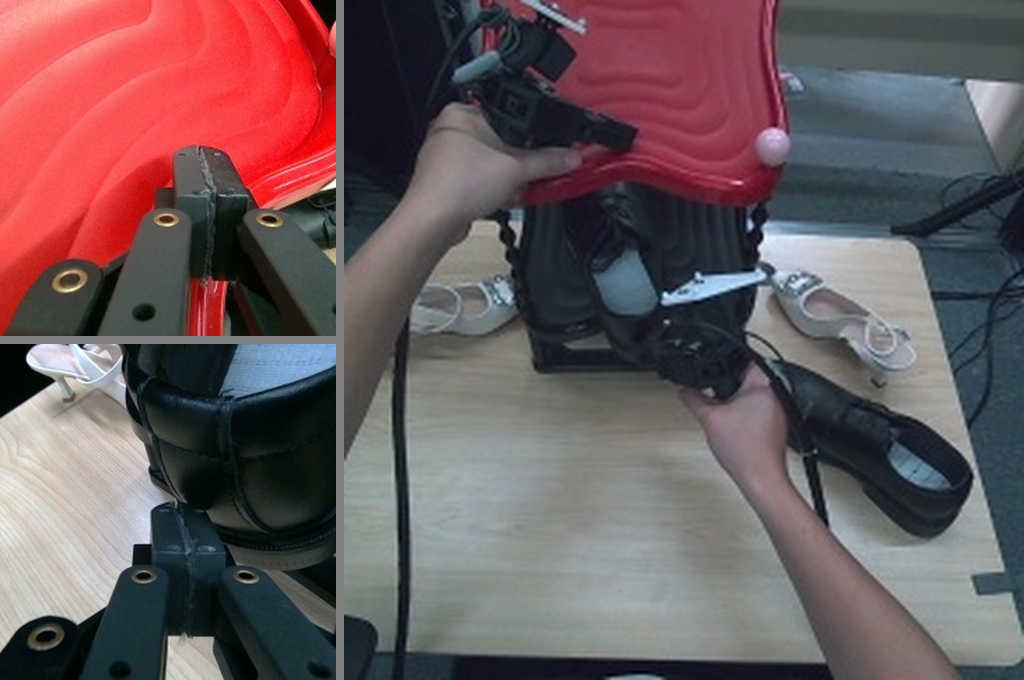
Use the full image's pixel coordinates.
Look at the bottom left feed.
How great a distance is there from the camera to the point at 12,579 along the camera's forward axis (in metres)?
0.273

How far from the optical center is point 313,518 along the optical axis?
0.323 ft

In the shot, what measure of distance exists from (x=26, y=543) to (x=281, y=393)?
0.940 feet

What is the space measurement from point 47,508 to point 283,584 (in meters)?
0.234

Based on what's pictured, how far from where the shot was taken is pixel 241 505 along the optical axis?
0.296ft

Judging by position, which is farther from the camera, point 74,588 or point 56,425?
point 56,425

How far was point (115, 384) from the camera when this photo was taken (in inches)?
12.99

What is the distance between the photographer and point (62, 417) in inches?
15.39

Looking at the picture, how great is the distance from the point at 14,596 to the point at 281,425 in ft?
0.887

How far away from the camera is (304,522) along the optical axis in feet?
0.330

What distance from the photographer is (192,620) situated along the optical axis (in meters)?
0.084

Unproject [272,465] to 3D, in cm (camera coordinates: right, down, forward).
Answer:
(3.3, -1.5, 9.8)

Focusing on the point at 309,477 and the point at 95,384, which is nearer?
the point at 309,477

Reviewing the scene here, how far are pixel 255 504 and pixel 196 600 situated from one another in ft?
0.107

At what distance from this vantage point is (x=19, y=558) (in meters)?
0.284

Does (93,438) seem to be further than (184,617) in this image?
Yes

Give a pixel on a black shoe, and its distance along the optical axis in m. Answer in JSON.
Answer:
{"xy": [255, 449], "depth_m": 0.074}

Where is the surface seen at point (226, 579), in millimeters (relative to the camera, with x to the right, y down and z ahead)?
(14, 16, 74)
